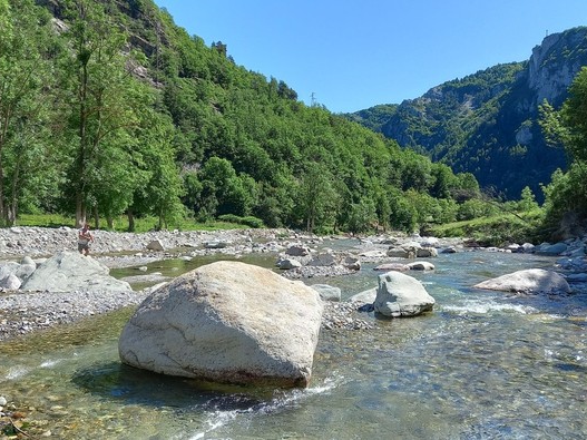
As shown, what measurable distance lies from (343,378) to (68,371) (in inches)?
173

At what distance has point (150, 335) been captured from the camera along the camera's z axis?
25.4 feet

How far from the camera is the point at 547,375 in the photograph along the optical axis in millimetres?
7554

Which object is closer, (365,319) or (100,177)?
(365,319)

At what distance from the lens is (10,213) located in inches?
1462

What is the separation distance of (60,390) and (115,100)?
3361 cm

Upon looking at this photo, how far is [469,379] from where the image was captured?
752cm

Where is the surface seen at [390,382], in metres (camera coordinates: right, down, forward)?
(1.53, 2.56, 7.41)

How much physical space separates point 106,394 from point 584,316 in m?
11.2

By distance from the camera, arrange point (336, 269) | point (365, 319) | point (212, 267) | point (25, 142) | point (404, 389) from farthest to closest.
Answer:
1. point (25, 142)
2. point (336, 269)
3. point (365, 319)
4. point (212, 267)
5. point (404, 389)

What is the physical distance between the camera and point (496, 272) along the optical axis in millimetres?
22043

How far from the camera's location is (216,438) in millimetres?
5565

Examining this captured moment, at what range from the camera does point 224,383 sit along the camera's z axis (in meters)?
7.19

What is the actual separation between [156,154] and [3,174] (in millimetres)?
17102

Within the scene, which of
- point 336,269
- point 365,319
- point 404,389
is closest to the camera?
point 404,389

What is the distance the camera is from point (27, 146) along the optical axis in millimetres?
32823

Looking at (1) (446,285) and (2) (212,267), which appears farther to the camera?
(1) (446,285)

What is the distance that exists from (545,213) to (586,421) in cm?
5208

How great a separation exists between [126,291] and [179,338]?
827 centimetres

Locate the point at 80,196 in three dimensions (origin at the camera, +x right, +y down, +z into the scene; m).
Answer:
(-15.83, -1.74, 35.76)

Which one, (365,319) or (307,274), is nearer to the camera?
(365,319)

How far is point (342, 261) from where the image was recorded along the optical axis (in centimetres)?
2500

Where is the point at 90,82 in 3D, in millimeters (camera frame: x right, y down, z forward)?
(-15127, -10233, 35836)
